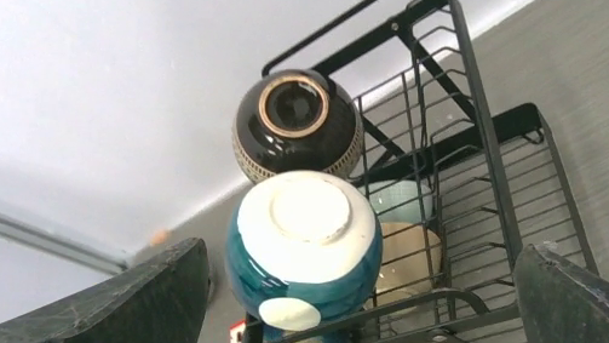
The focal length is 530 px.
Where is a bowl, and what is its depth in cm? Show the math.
Location: (297, 127)
Opposite edges: (233, 128), (361, 121)
Size in the image = √((361 - 233)² + (128 - 121)²) = 128 px
True size ≈ 10.3 cm
Distance = focal length × true size / size in the image = 530 × 10.3 / 128 = 42.6 cm
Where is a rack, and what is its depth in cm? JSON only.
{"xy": [443, 331], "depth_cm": 29.4}
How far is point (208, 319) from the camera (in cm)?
80.5
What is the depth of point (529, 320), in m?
0.139
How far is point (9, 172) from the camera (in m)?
0.849
